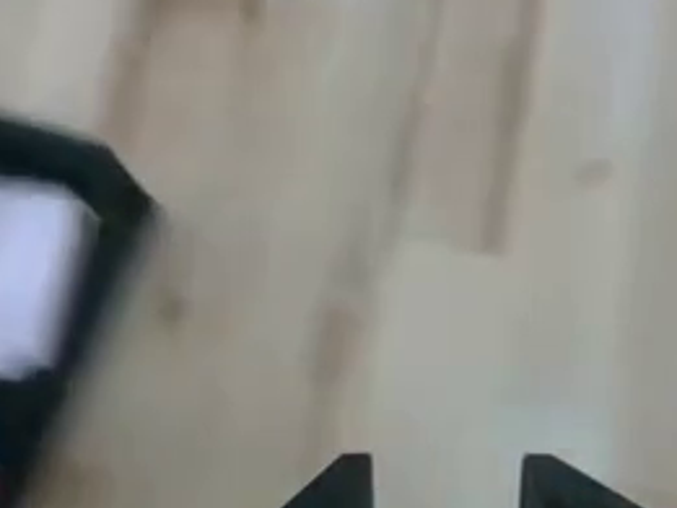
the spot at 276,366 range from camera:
12.9 inches
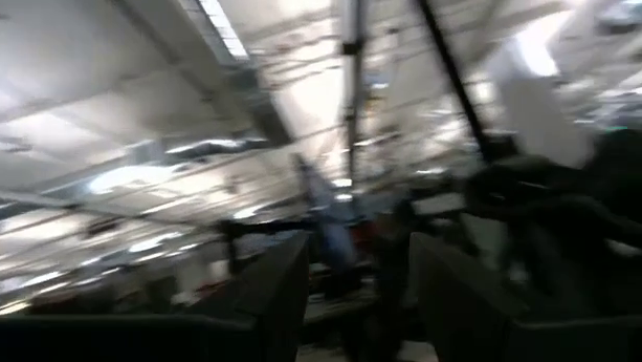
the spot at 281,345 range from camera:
2.7 inches
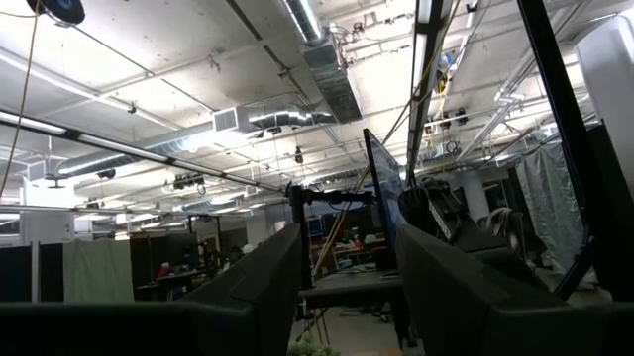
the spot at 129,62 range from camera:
113.2 inches
